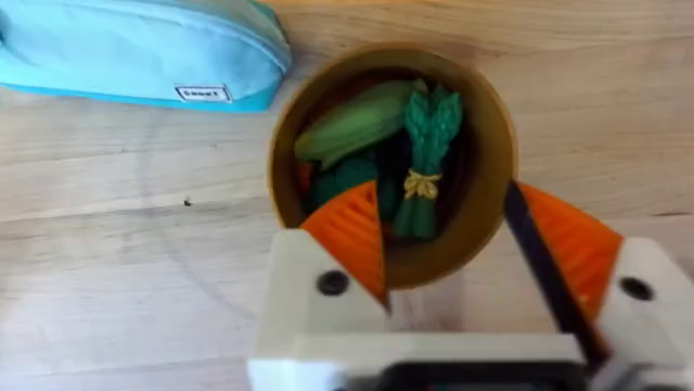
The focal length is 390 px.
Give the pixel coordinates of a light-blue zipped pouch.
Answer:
(131,49)

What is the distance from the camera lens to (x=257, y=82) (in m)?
0.27

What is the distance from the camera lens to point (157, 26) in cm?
22.1

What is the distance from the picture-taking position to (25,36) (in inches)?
8.91

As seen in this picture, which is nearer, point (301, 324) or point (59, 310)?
point (301, 324)

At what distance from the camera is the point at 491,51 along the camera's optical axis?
303 millimetres

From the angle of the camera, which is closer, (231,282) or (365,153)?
(365,153)

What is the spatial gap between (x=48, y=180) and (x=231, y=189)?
14.8 centimetres

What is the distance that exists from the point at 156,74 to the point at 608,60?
0.33m

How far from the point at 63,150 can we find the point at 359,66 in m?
0.25

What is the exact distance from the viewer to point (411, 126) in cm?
24.1

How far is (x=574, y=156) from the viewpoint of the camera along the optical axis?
0.32 metres

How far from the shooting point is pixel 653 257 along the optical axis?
0.12 m

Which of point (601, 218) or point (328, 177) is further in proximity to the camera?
point (601, 218)

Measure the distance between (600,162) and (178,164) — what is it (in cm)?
33.7

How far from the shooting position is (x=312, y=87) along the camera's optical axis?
0.768 ft

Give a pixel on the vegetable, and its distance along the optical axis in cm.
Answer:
(425, 163), 24.8 cm

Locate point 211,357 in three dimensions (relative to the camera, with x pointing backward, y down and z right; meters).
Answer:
(-0.340, 0.136, -0.114)

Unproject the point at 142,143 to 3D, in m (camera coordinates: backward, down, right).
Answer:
(-0.314, -0.044, -0.160)

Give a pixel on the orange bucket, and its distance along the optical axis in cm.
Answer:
[493, 142], 24.1 cm
